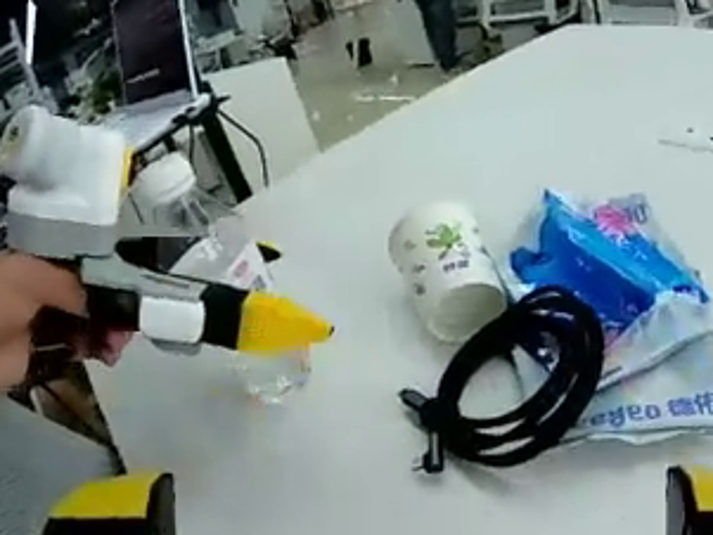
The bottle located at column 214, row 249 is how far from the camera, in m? 0.270 m
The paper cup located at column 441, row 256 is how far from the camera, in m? 0.312 m
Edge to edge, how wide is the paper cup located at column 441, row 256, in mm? 52 mm
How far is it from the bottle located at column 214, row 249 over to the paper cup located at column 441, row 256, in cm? 13.7 cm
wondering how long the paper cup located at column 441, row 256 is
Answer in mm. 89 mm
